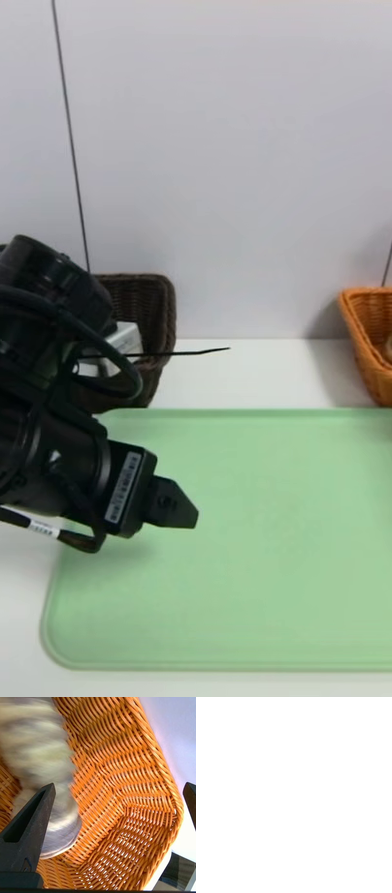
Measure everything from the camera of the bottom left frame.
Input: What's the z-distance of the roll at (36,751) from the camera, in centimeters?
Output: 15.5 centimeters from the camera.
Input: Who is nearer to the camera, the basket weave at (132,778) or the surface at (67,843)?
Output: It's the surface at (67,843).
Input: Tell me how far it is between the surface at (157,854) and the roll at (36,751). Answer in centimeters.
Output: Close to 18.5 centimeters.
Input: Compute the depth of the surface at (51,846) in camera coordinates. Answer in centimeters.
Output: 16.1 centimeters.
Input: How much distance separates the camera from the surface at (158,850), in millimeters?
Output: It's about 227 millimeters away.
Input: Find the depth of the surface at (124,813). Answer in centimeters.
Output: About 27.7 centimeters.
